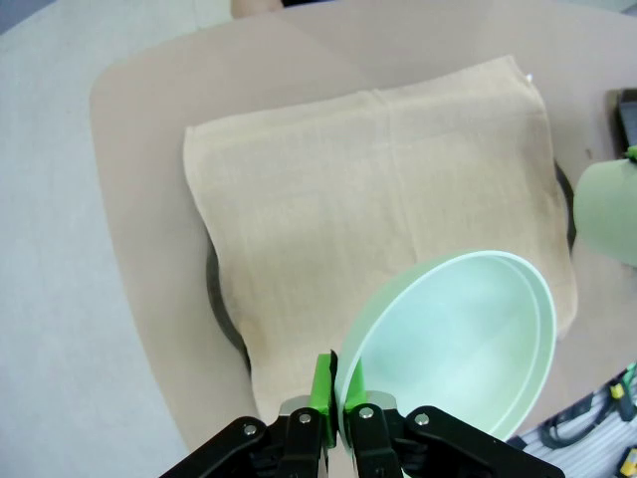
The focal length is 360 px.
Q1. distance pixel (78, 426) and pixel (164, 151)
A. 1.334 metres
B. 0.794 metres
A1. A

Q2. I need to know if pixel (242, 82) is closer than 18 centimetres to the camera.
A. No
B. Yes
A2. A

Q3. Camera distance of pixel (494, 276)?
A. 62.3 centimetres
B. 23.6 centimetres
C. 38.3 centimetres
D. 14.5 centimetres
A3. D

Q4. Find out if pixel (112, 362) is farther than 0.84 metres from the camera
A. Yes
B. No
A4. A

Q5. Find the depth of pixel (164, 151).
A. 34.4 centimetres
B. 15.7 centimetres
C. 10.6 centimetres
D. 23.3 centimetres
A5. A

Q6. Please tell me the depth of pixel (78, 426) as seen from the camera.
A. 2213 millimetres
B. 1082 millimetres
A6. B

